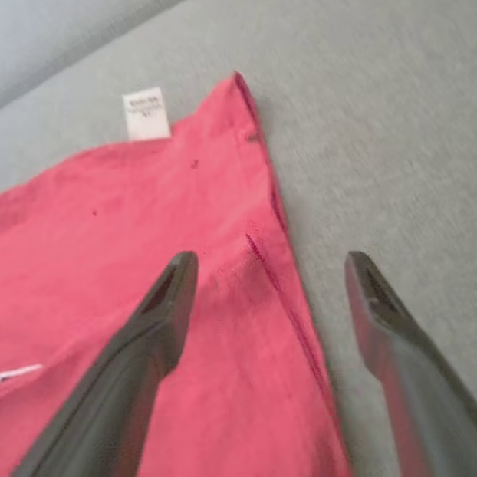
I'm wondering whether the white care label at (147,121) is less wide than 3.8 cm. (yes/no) yes
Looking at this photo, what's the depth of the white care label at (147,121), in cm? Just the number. 25.1
